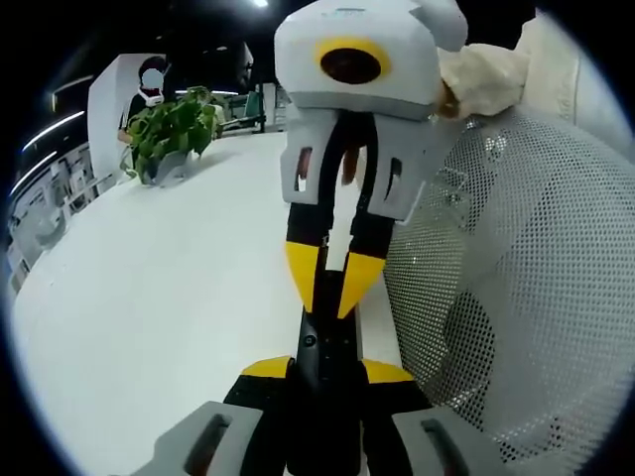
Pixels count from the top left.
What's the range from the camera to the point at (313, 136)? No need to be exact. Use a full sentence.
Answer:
In camera coordinates, the point at (313, 136) has a depth of 4 inches.
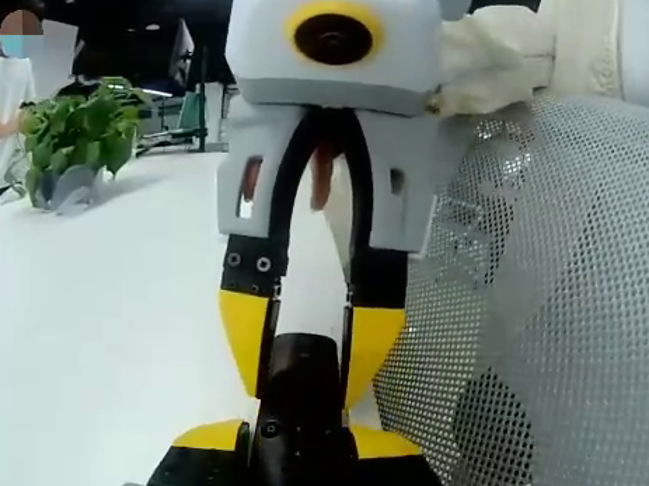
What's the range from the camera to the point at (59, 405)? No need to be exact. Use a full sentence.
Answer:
In camera coordinates, the point at (59, 405) has a depth of 4 inches.
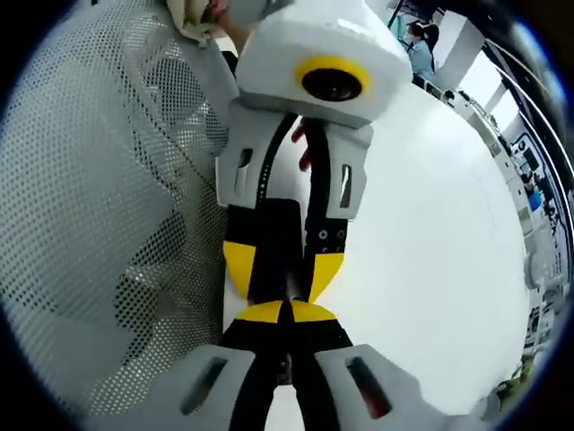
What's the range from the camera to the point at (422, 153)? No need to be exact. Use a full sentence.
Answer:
In camera coordinates, the point at (422, 153) has a depth of 10 inches.
